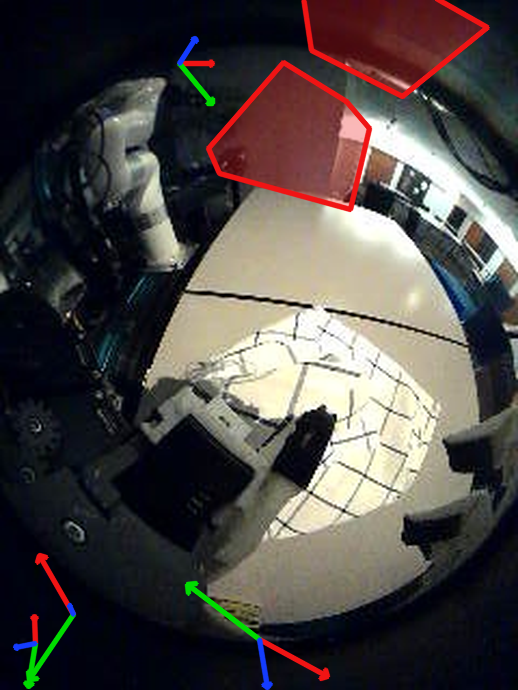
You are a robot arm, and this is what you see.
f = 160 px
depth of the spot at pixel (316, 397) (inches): 4.7
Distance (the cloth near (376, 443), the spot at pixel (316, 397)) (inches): 7.1
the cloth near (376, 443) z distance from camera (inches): 7.3
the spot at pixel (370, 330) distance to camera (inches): 11.1
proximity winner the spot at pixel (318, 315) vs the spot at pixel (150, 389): spot at pixel (150, 389)
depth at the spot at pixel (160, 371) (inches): 9.1
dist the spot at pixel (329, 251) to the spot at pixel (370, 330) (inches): 10.1
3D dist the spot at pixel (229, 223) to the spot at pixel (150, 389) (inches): 20.1
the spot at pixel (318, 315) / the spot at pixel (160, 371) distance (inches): 10.9
